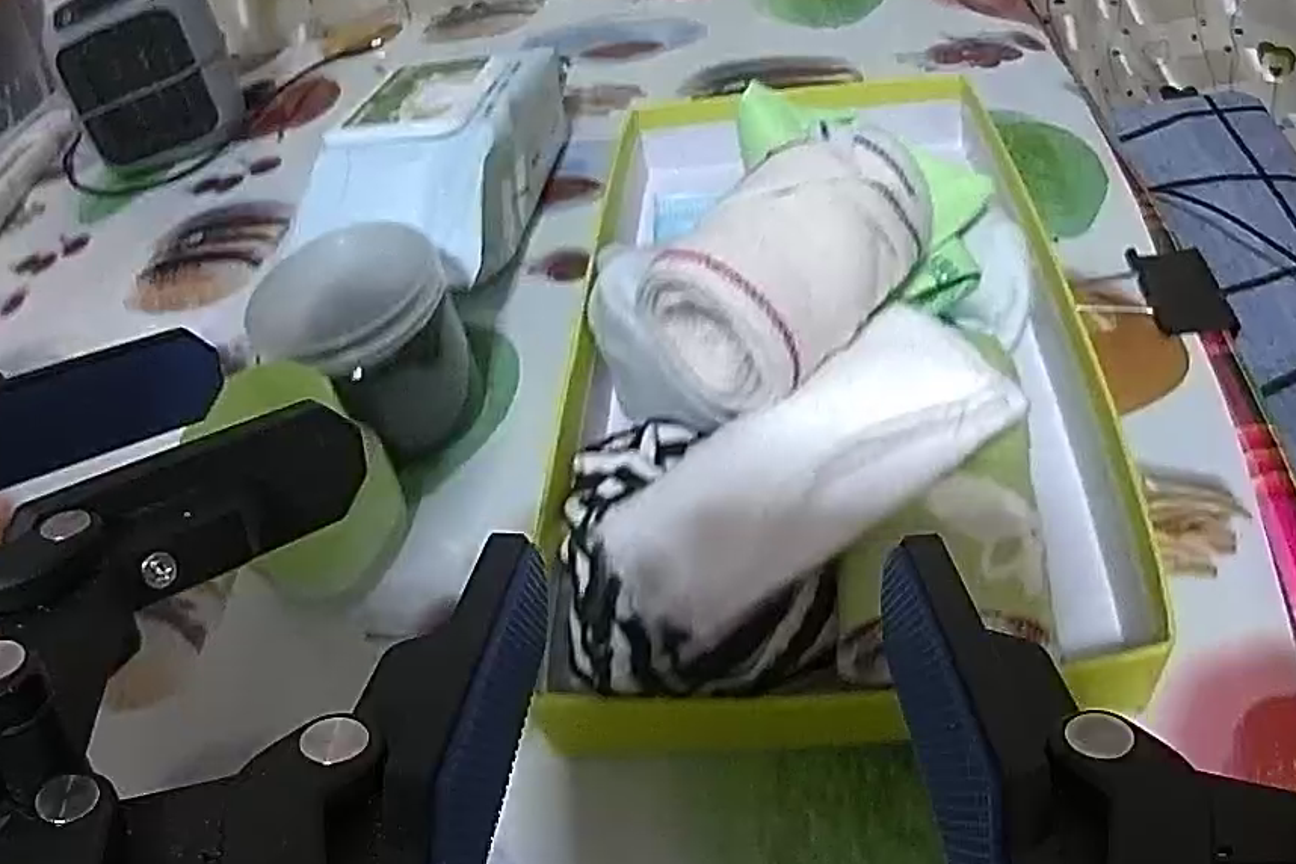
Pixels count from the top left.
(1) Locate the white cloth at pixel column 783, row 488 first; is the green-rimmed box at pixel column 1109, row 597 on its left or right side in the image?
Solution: Right.
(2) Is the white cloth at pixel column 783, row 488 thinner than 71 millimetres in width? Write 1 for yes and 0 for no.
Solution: 1
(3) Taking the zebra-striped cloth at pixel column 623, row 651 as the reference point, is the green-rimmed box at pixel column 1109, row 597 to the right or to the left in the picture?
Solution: Right.
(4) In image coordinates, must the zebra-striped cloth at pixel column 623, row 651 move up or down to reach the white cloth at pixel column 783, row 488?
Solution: Up.
